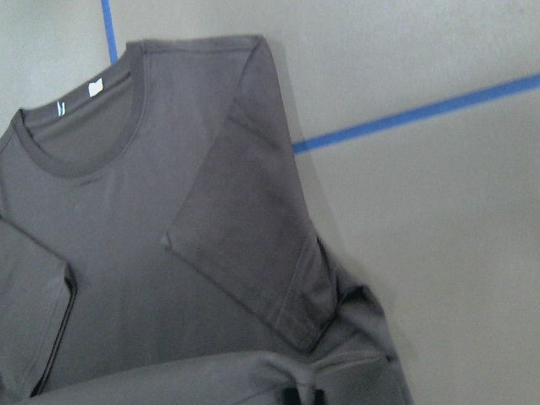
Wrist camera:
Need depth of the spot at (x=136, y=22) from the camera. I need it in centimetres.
Roughly 40.7 centimetres from the viewpoint.

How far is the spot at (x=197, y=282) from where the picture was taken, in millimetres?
The depth is 373 millimetres.

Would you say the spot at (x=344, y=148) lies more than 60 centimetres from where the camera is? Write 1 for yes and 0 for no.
0

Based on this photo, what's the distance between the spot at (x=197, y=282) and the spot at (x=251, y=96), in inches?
Best guess: 7.1 inches.

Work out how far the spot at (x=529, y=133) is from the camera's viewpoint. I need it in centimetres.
About 27.9 centimetres from the camera.

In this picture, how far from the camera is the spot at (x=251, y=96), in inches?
Roughly 14.0 inches from the viewpoint.

